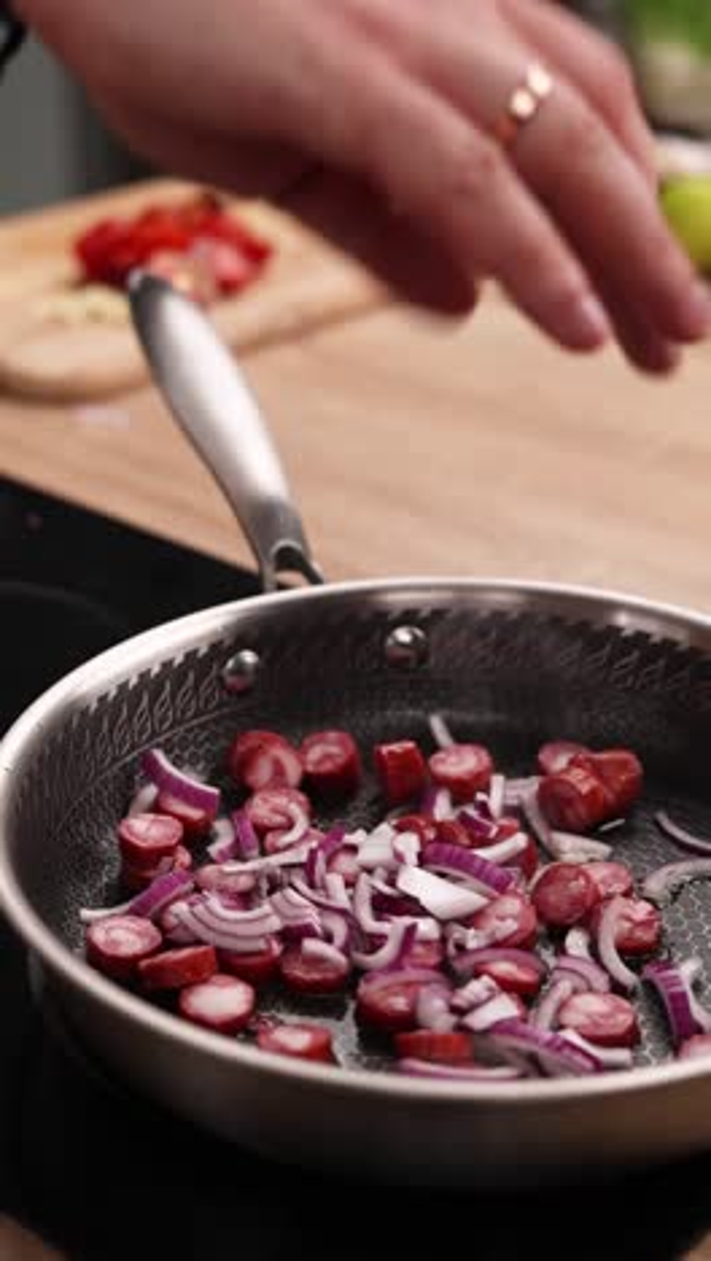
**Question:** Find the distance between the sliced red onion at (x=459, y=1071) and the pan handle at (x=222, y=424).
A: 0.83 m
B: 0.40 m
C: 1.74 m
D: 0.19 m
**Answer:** B

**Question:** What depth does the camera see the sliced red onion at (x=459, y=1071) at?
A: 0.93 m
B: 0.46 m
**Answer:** A

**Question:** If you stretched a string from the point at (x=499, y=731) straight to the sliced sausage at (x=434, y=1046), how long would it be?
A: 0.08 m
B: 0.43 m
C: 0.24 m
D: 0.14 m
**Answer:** C

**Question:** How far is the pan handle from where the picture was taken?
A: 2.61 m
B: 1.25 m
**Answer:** B

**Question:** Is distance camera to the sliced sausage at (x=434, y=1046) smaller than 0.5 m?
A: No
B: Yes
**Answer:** A

